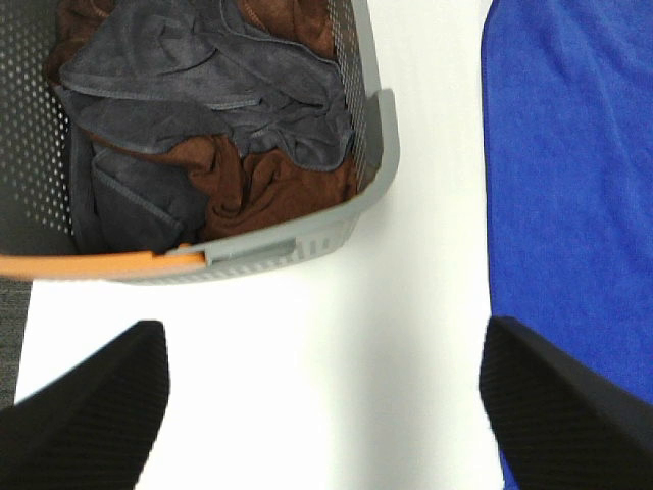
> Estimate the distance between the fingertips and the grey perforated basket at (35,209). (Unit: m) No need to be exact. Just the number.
0.31
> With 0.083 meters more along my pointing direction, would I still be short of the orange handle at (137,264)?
yes
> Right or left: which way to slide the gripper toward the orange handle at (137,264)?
left
